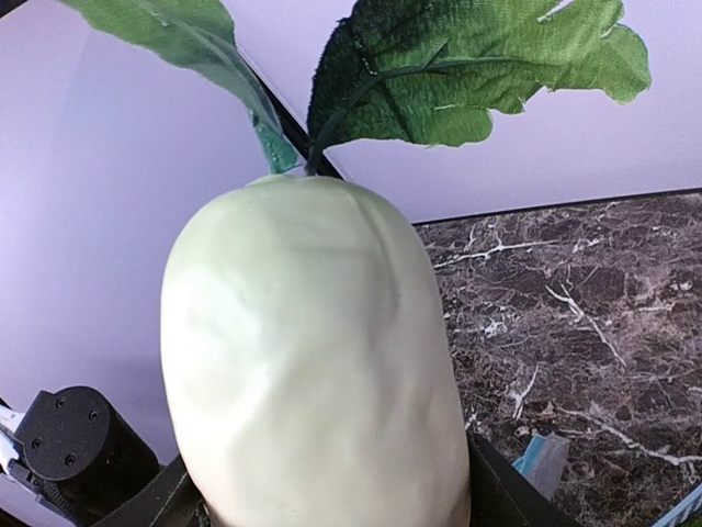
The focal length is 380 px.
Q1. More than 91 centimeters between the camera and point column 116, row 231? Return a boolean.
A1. false

